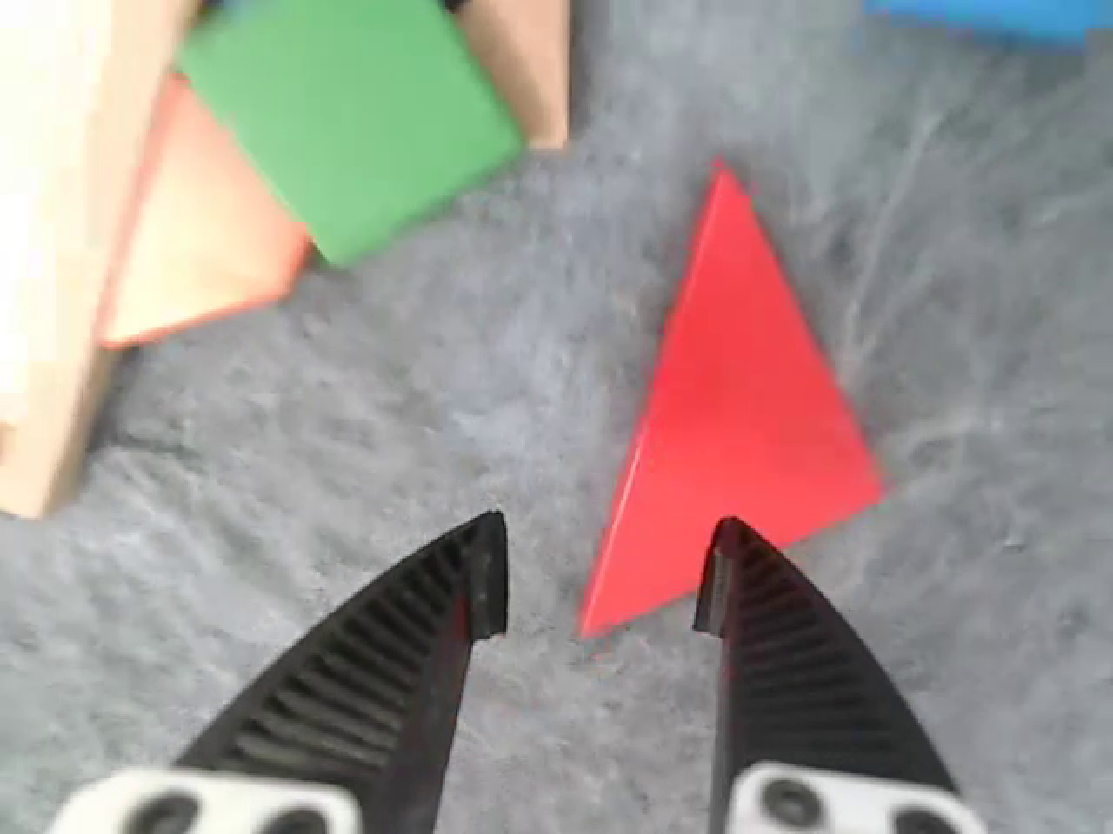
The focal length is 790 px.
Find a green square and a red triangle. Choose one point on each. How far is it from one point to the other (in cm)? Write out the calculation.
Green square: pixel (360, 105), depth ≈ 11.6 cm
Red triangle: pixel (748, 435), depth ≈ 15.2 cm
Difference across the image ≈ 8.2 cm
Depth difference = 15.2 - 11.6 = 3.6 cm
Distance = √(difference across the image² + depth difference²) = √(8.2² + 3.6²) = 9.0 cm
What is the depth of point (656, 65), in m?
0.128
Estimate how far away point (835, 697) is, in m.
0.088
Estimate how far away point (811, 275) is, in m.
0.140
